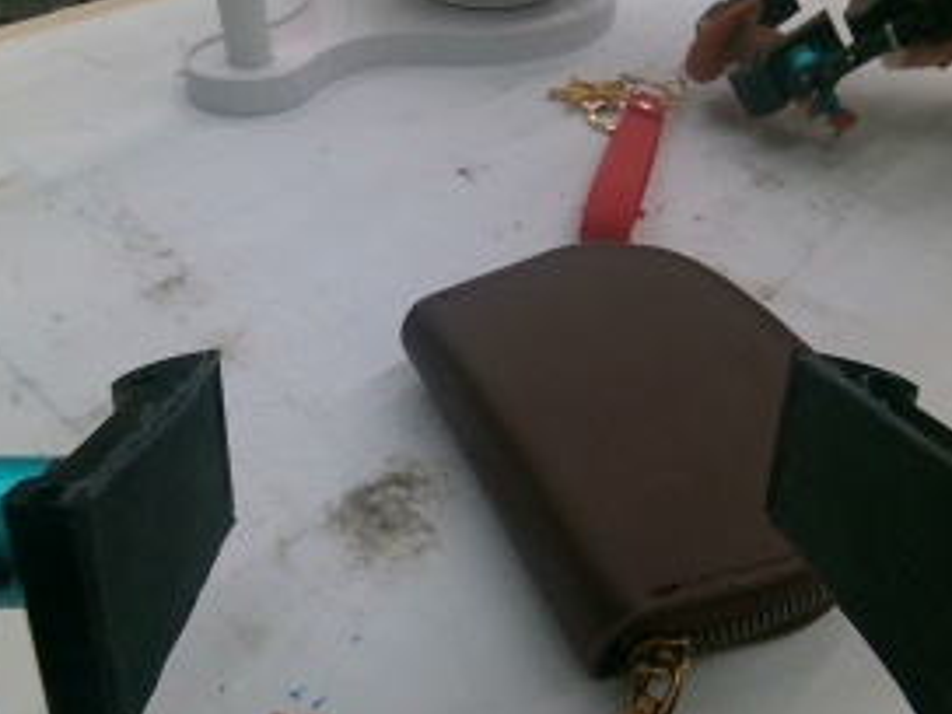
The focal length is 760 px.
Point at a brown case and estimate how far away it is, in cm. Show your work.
Position in the image: (600, 362)
Edge pixels: (551, 252), (767, 636)
Size in pixels = sqrt((767 - 551)^2 + (636 - 252)^2) = 441 px
Real size ≈ 11.1 cm
Depth = focal length * real size / size in pixels = 760 * 11.1 / 441 = 19.1 cm
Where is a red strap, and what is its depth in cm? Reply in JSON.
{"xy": [617, 190], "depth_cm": 26.1}
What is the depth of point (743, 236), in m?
0.268
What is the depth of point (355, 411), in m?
0.207
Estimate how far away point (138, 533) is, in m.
0.076
